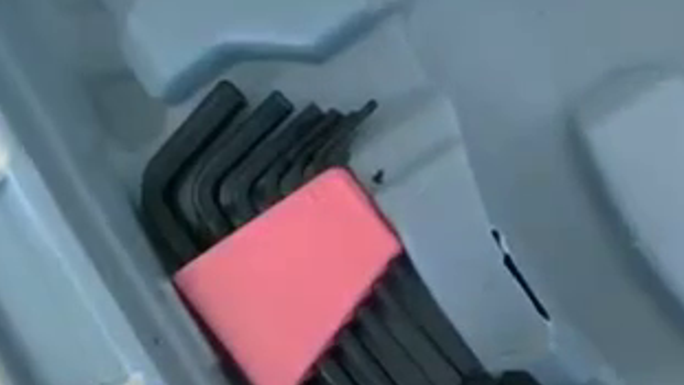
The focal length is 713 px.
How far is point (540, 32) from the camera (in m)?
0.123
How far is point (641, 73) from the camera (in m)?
0.120
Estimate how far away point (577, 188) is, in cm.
12.2
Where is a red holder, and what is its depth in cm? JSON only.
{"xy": [293, 289], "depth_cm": 11.7}
